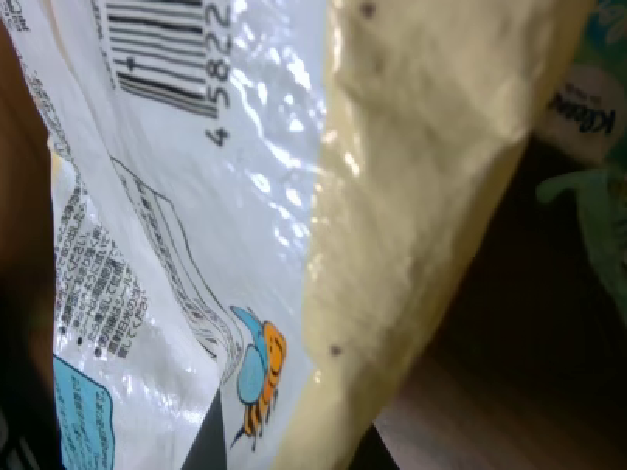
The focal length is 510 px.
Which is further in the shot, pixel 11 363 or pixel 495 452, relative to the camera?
pixel 11 363

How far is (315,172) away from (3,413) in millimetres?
360

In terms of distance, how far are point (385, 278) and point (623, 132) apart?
148mm

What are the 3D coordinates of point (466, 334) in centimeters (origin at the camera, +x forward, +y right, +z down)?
(21.6, 6.4, 4.2)

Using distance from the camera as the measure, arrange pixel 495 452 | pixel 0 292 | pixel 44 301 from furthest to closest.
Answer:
pixel 0 292, pixel 44 301, pixel 495 452

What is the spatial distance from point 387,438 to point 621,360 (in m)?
0.097

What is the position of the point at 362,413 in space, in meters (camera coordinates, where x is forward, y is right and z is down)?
(0.065, 0.006, 0.023)

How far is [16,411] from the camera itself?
331 mm

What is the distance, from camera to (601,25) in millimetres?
176

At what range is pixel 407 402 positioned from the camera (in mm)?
224

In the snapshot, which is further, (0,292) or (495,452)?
(0,292)

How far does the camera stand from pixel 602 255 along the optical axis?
167 millimetres

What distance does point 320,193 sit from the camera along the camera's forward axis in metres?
0.064

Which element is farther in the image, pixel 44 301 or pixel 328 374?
pixel 44 301

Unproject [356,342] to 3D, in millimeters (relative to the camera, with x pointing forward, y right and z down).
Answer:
(64, 5, 13)

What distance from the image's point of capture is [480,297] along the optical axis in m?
0.216

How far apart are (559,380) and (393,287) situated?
168mm

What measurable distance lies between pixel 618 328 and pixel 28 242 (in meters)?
0.372

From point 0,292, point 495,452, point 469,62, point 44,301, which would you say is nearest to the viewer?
point 469,62

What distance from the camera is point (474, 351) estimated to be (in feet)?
0.704

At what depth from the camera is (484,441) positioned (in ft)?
0.683

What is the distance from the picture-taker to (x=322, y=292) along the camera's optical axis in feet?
0.213
